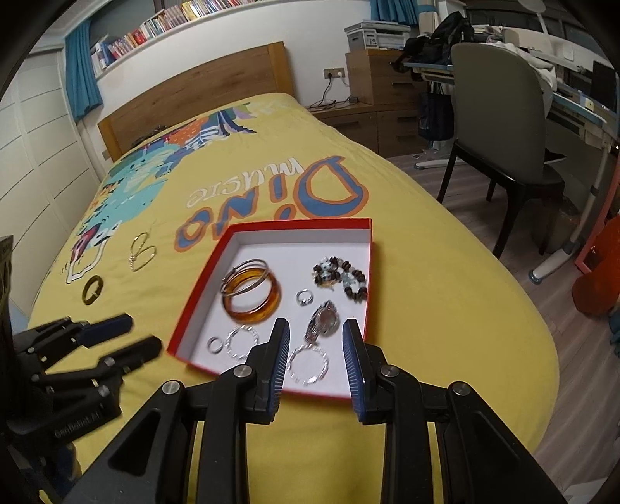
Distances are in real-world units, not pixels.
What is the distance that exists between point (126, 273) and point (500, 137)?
1075mm

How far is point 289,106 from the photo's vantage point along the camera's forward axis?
3.677 ft

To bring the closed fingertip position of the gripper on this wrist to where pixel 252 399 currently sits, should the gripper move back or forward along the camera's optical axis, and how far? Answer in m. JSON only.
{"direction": "back", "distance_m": 0.063}

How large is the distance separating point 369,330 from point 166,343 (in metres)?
0.25

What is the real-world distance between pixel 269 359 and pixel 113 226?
2.476ft

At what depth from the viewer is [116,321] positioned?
14.4 centimetres

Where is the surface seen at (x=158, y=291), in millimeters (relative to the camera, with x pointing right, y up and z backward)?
(-244, -41, -313)

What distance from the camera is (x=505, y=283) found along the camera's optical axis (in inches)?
9.14

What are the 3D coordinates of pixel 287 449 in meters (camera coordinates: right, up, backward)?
(-0.024, -0.158, -0.158)

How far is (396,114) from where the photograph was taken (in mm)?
1379

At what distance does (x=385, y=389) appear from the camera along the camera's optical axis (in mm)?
72

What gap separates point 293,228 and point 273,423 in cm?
23.6

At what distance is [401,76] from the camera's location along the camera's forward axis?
46.07 inches

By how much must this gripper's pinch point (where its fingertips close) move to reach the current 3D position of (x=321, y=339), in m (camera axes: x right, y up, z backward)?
(0.005, -0.039, -0.103)

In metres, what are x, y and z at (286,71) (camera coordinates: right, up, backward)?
(-0.206, 1.382, -1.295)

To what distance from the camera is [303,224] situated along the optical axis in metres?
0.31

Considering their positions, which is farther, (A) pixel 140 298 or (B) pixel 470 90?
(B) pixel 470 90

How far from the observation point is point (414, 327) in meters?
0.22

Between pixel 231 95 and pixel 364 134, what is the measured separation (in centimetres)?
100.1

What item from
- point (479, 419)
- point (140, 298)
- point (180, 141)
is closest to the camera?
point (479, 419)

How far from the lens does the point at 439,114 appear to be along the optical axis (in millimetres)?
1175

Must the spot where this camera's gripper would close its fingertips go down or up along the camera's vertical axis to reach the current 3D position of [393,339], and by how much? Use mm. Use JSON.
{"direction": "down", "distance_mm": 35}

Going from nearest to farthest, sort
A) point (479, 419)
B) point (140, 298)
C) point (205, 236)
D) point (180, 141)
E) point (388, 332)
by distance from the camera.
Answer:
point (479, 419) < point (388, 332) < point (140, 298) < point (205, 236) < point (180, 141)

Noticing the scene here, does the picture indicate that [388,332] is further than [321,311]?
No

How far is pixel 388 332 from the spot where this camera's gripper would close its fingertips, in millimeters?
119

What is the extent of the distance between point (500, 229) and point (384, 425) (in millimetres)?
1216
